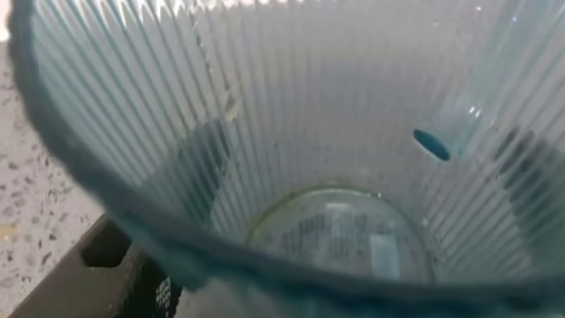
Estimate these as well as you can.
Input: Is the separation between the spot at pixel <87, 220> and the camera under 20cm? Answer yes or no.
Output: yes
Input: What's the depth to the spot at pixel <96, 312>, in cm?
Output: 7.1cm
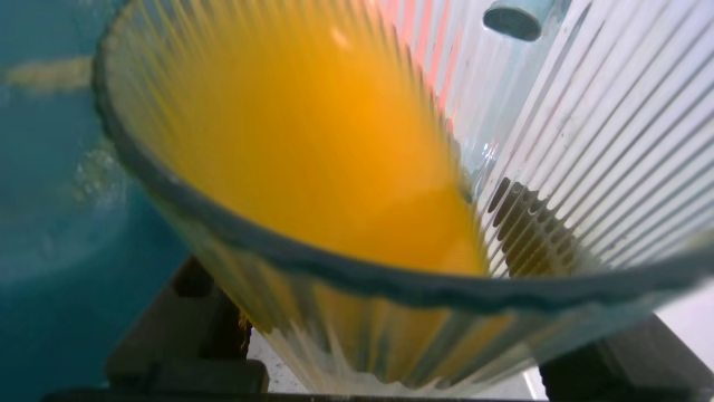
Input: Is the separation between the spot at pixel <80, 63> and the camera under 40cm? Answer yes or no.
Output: yes
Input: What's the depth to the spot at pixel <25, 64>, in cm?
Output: 15.5cm
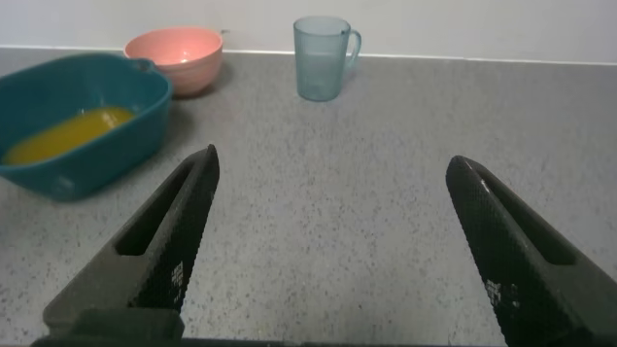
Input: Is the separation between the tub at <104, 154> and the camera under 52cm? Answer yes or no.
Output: yes
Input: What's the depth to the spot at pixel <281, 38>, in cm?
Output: 63.2cm
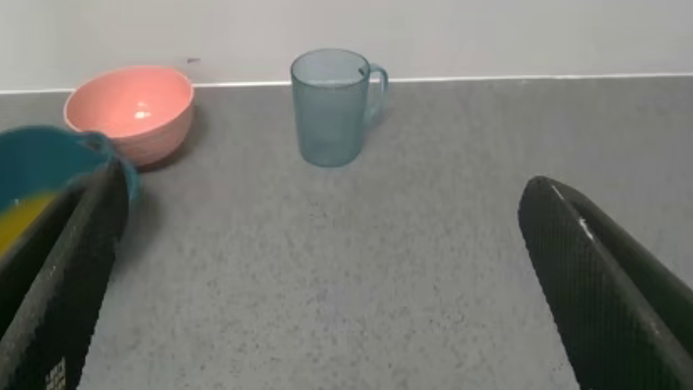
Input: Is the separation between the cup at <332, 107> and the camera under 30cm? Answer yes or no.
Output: no
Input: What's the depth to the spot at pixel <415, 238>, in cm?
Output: 55.1cm
